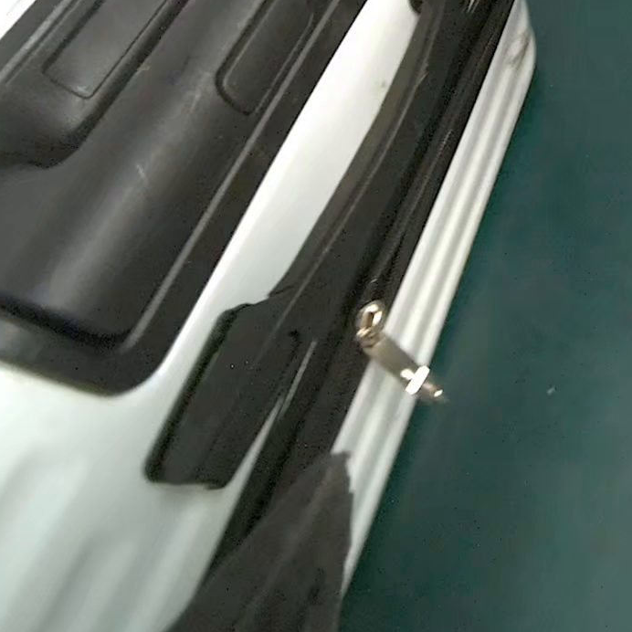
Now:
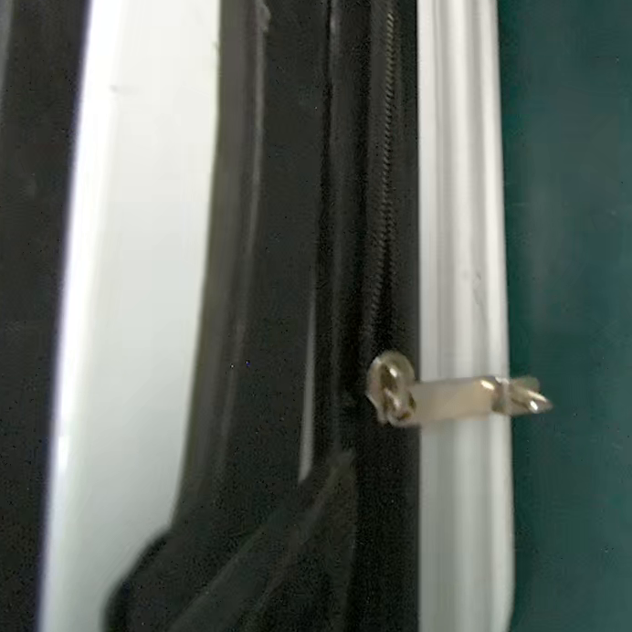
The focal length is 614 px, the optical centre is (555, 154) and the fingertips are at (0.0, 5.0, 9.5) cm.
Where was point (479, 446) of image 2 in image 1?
[393, 396]
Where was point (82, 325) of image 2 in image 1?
[274, 179]
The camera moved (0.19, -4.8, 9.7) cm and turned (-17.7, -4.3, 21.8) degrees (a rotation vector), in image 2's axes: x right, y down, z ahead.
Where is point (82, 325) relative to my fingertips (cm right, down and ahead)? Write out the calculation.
In image 1: (274, 179)
Lens distortion: small
Without the rotation = (274, 179) rotated by (17.7, 4.3, -21.8) degrees = (318, 86)
Parallax in y = 86 - 325 = -239 px
Pixels from centre = 86 - 154 = -68 px
Depth = (focal length · move down - pixels from centre · move ahead) / parallax = (614 · (-4.8) - (-68) · 9.7) / (-239) = (-2947.2 - (-659.6)) / (-239) = -2287.6 / (-239) = 9.6 cm
Right of the camera ≈ -7.4 cm
Down from the camera ≈ 2.5 cm
From the fingertips = (right, down, depth) - fingertips = (-7.4, 2.5, 9.6) - (0.0, 5.0, 9.5) = (-7.4, -2.5, 0.1) cm
Would the fingertips close on that exact spot? no
